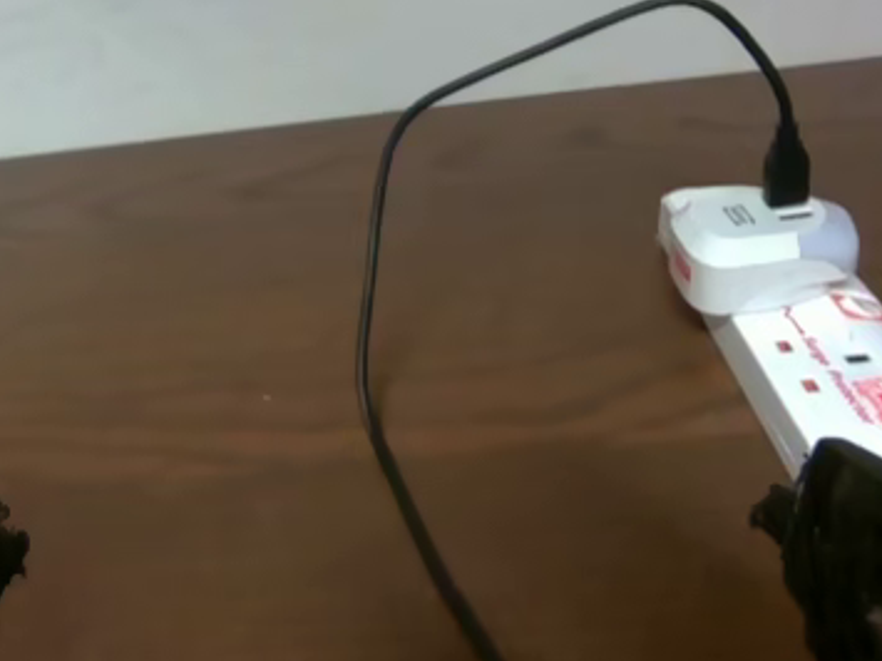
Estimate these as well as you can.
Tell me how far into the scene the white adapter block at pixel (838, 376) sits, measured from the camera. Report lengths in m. 0.296 m
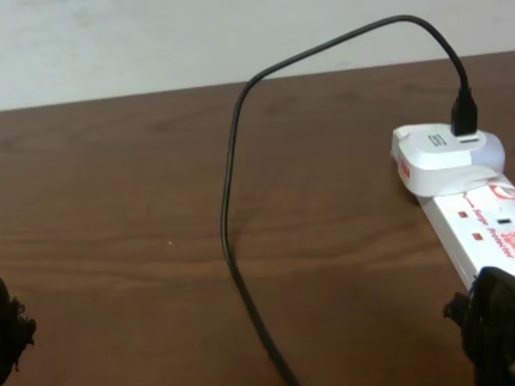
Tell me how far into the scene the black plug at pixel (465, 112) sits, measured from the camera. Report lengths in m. 0.331 m
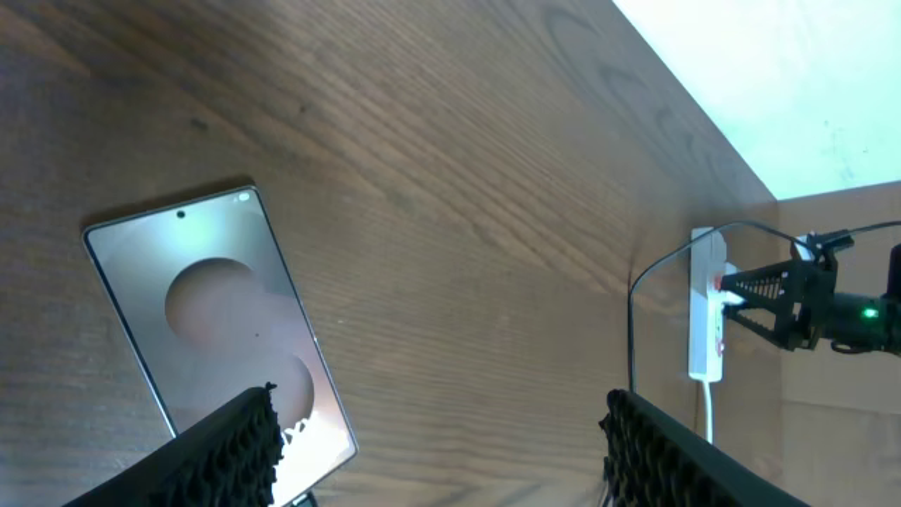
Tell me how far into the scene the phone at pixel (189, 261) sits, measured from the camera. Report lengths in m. 0.214 m
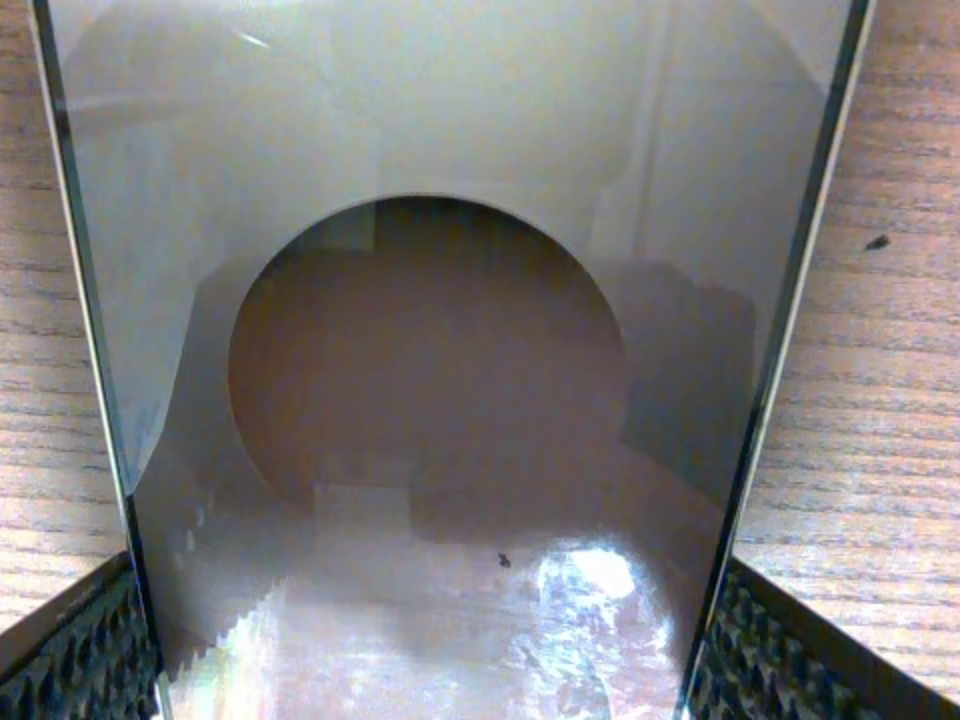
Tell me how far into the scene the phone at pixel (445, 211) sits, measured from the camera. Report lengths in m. 0.071 m
